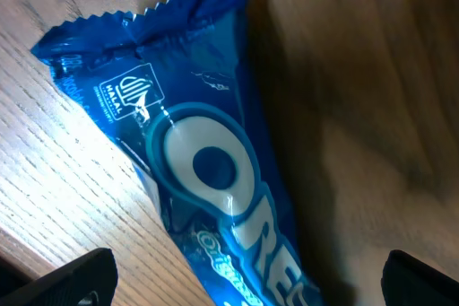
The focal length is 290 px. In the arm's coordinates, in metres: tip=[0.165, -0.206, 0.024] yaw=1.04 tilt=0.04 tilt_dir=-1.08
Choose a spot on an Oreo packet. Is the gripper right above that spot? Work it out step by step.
Oreo packet: pixel (150, 67)
Spot straight below the gripper: (244, 264)
Gap right in the image ≈ -0.023 m
Gap up in the image ≈ 0.062 m
Image right, in the arm's axes = (cos(yaw), sin(yaw)) = (cos(1.04), sin(1.04)) = (0.506, 0.862)
Image up, in the arm's axes = (-sin(yaw), cos(yaw)) = (-0.862, 0.506)
Move = gap right * image right + gap up * image up = -0.023 * (0.506, 0.862) + 0.062 * (-0.862, 0.506) = (-0.065, 0.012) m
New position = tip + move = (0.165, -0.206) + (-0.065, 0.012) = (0.100, -0.194) m
Length of the move = sqrt((-0.065)^2 + 0.012^2) = 0.066 m
Lined up (within 0.02 m)? 0.066 >= 0.02, so no
